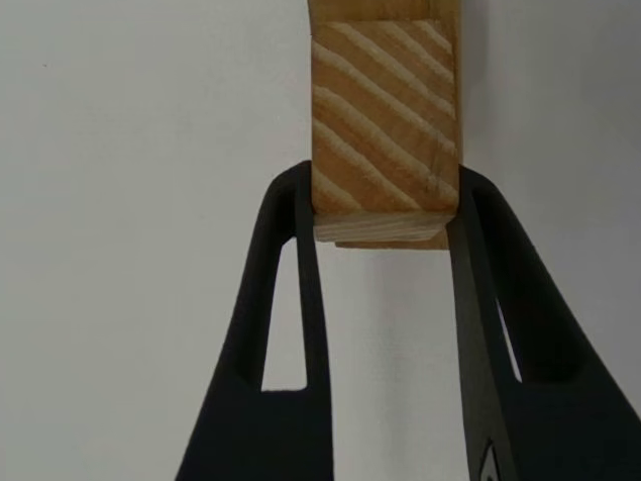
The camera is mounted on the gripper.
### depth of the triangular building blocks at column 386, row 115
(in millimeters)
108

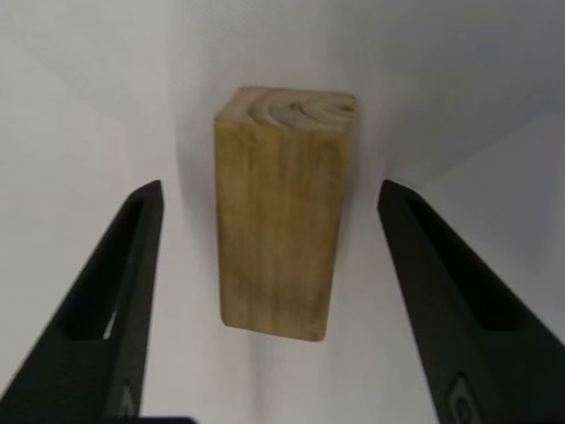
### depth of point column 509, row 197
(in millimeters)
121

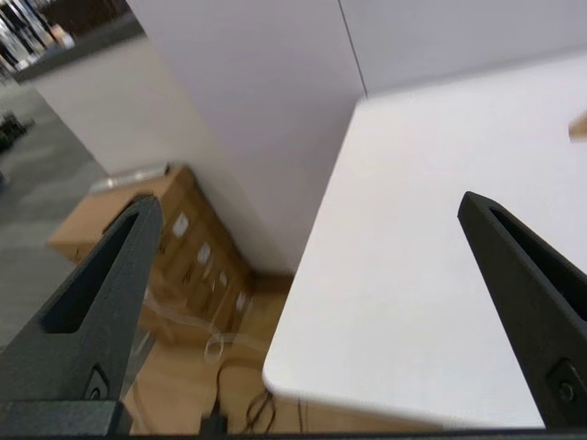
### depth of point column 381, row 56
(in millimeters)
719

